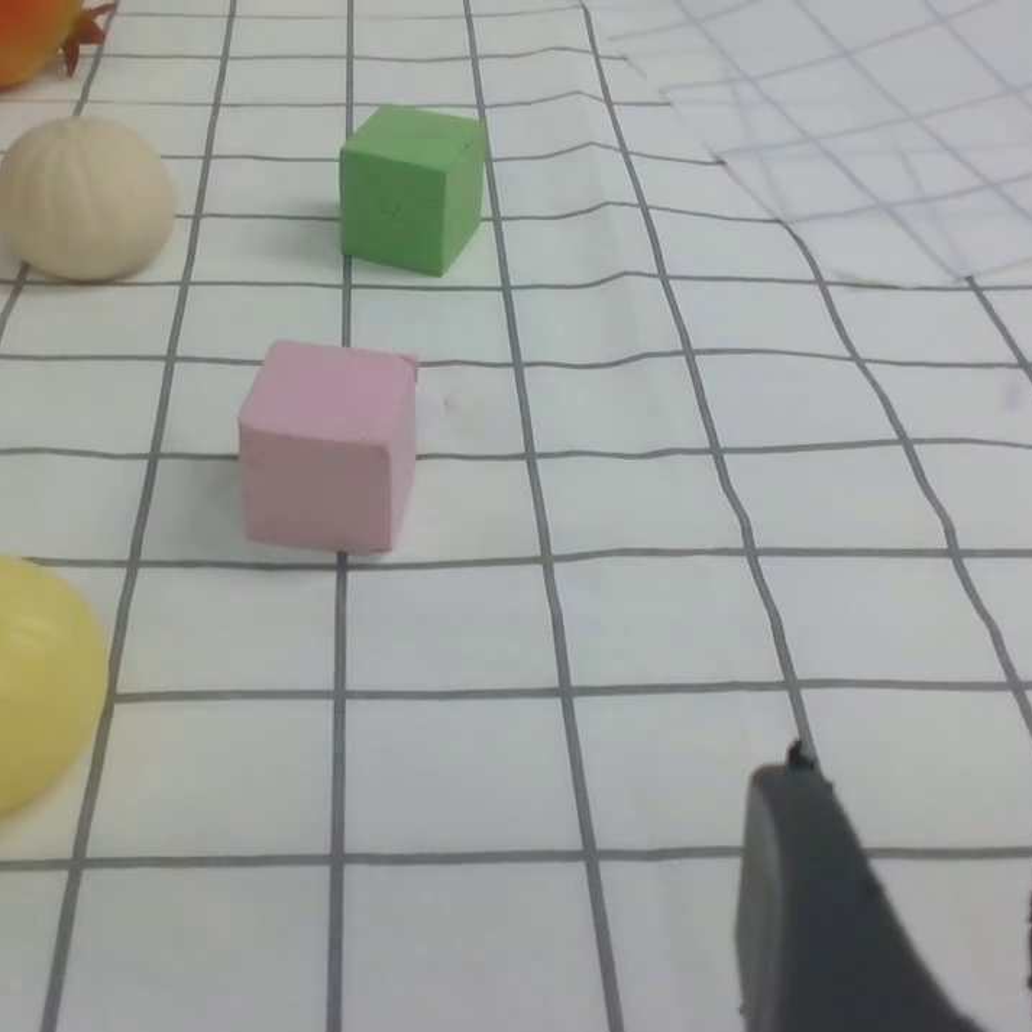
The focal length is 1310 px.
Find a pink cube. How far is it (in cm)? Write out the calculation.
Position in the image: (330, 403)
Edge pixels: (316, 549), (336, 346)
Size in pixels = √((336 − 316)² + (549 − 346)²) = 204 px
True size ≈ 4.8 cm
Depth = focal length × true size ÷ size in pixels = 1310 × 4.8 ÷ 204 = 30.8 cm
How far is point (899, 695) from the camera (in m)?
0.279
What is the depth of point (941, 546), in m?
0.312
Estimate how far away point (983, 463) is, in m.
0.336
